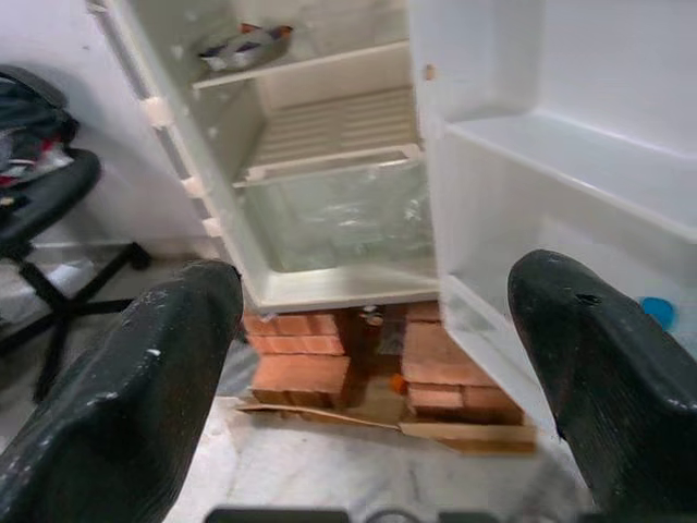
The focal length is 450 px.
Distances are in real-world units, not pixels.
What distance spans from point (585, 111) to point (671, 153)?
0.263ft

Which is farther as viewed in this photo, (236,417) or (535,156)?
(236,417)

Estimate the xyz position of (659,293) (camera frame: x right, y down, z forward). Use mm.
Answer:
(265, 29, 376)

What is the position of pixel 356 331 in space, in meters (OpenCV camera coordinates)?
(0.019, 0.164, 1.020)

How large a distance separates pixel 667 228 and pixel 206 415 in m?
0.31

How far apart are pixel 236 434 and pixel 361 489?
0.971 ft

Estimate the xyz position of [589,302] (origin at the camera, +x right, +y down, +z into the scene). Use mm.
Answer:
(39, 7, 72)

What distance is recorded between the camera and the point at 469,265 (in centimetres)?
60.6

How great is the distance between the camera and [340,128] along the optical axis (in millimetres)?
831

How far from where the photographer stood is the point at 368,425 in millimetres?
889

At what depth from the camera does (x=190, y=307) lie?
75 mm

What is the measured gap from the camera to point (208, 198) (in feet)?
2.43

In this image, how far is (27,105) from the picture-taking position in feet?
3.31

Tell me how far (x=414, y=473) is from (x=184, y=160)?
2.228 feet

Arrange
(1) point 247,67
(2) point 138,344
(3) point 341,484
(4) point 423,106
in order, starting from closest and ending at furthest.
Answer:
(2) point 138,344 → (4) point 423,106 → (1) point 247,67 → (3) point 341,484

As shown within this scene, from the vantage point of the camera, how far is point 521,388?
54.5 centimetres

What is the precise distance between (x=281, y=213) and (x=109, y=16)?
401 mm

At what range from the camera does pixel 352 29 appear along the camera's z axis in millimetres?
663

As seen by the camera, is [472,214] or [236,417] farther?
[236,417]

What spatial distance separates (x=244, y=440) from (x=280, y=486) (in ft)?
0.44

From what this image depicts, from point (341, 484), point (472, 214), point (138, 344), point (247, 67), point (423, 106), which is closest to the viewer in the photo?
point (138, 344)

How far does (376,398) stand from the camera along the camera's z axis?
933 mm

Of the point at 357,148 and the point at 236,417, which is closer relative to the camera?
the point at 357,148
